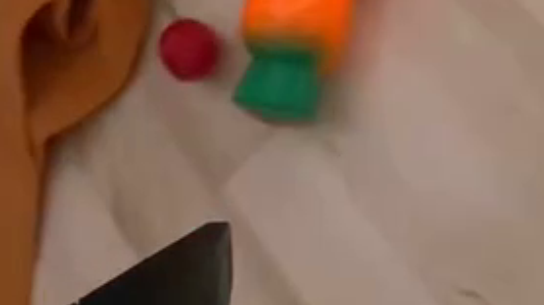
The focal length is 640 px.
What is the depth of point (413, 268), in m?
0.231
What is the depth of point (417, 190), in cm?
23.3
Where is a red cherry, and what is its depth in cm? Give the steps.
Location: (188, 40)
Endpoints: (159, 48), (220, 48)
Span in the image = 220 - 159 = 61 px
True span: about 2.3 cm
Depth = focal length * true span / span in the image = 640 * 2.3 / 61 = 24.1 cm
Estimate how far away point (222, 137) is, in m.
0.260
